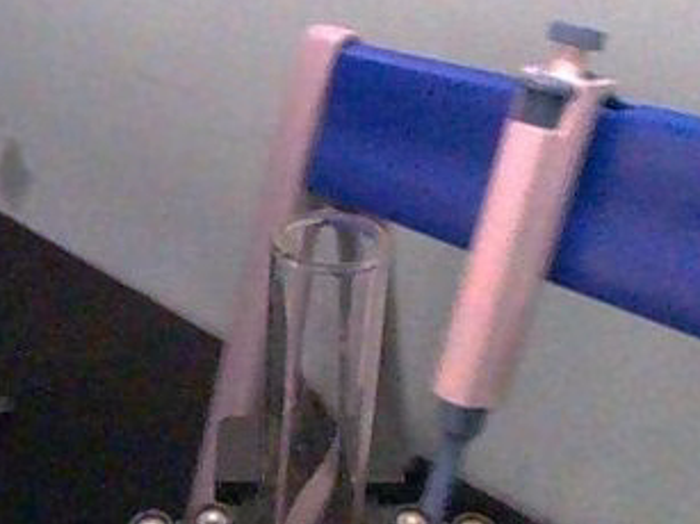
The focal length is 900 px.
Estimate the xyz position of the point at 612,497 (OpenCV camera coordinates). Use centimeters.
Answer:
(13.5, 12.1, 49.8)

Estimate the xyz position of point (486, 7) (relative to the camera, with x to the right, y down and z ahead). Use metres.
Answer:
(0.070, -0.132, 0.461)

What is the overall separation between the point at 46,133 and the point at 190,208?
20.1 centimetres

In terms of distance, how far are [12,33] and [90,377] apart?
13.79 inches

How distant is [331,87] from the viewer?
394 mm

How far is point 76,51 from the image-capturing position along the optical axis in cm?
71.8

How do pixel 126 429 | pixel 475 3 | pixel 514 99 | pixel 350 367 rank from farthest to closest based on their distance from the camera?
pixel 126 429 → pixel 475 3 → pixel 514 99 → pixel 350 367

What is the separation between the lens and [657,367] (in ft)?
1.507

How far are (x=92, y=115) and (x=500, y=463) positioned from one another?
1.397 feet

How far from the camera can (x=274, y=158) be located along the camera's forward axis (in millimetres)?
407

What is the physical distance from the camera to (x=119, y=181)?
0.728m

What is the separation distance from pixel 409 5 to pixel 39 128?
43.5 cm

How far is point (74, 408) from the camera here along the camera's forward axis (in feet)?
1.915

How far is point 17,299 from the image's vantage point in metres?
0.712

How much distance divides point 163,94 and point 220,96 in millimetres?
64

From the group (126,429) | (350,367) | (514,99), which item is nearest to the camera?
(350,367)

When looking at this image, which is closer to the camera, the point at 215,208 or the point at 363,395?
the point at 363,395

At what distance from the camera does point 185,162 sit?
66.4 cm

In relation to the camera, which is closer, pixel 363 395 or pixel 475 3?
pixel 363 395

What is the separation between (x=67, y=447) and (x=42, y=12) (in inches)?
15.33

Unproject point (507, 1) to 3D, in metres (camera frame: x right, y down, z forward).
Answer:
(0.079, -0.133, 0.452)

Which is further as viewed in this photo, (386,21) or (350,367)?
(386,21)

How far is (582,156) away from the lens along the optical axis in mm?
315
